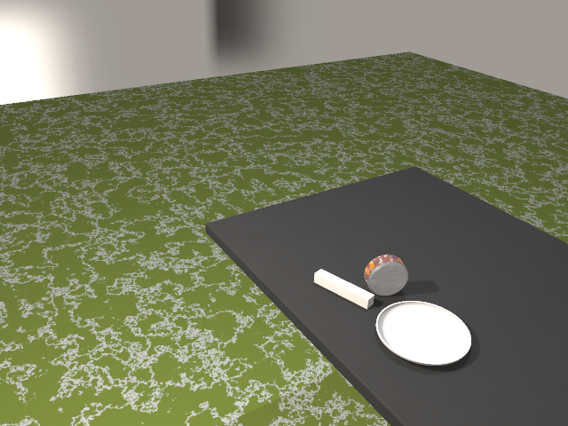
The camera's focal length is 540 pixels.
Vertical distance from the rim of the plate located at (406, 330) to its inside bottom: 1.2 centimeters
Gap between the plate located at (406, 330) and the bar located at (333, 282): 3.3 centimeters
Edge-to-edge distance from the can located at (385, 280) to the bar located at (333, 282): 1.1 centimeters
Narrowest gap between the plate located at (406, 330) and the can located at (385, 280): 3.5 centimeters
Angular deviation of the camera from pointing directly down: 61 degrees
